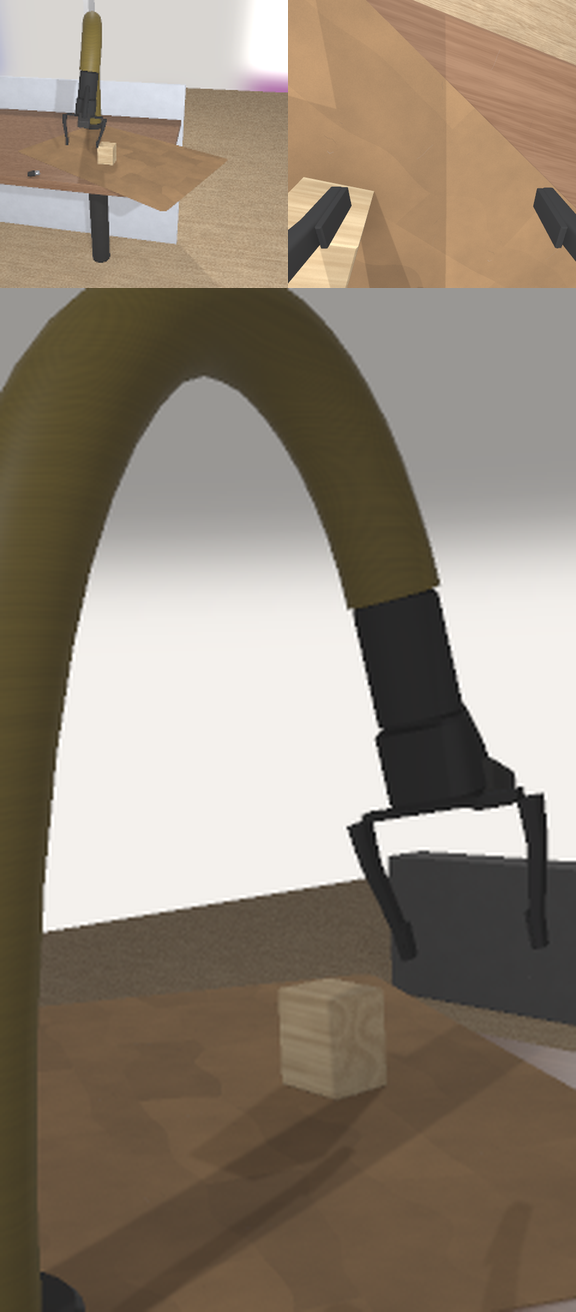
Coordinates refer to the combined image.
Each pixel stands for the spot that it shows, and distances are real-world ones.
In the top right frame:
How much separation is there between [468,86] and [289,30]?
0.119m

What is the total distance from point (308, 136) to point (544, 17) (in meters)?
0.951

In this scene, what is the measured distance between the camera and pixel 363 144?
0.173 metres

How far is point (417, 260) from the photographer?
0.696 ft

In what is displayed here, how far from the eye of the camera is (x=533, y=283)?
0.783 feet

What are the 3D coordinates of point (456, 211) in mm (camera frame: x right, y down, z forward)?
(23, 60, 200)

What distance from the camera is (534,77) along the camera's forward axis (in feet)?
0.556

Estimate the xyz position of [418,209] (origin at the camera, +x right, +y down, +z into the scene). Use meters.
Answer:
(-0.011, 0.056, 0.195)

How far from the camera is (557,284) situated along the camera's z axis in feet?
0.798

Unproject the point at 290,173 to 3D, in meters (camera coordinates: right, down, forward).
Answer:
(-0.103, 0.022, 0.175)

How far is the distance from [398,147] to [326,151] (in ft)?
0.170

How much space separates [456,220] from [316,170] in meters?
0.121

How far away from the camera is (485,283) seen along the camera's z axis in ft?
0.757

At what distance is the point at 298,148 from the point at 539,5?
95.3 cm

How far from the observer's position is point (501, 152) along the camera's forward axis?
0.186 m

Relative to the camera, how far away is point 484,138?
181 mm

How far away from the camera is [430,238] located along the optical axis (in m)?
0.206
